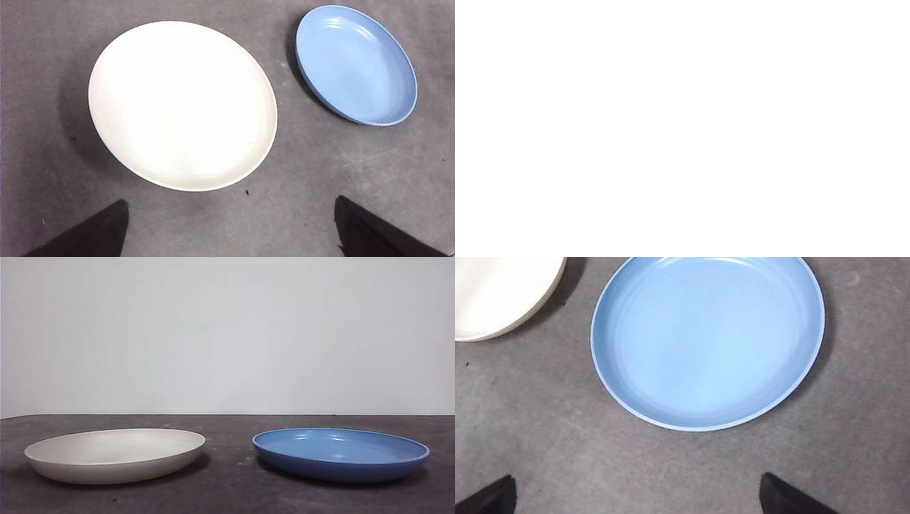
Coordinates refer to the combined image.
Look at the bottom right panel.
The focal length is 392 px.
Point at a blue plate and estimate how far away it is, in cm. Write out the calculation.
Pixel: (709, 326)
Edges: (591, 328), (824, 328)
Span in pixels = 824 − 591 = 233 px
Physical span ≈ 19.9 cm
Distance from the camera = focal length × physical span ÷ span in pixels = 392 × 19.9 ÷ 233 = 33.5 cm
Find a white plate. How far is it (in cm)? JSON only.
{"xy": [487, 262], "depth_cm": 46.4}
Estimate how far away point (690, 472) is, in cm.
32.5
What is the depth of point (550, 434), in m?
0.370
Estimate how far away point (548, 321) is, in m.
0.417
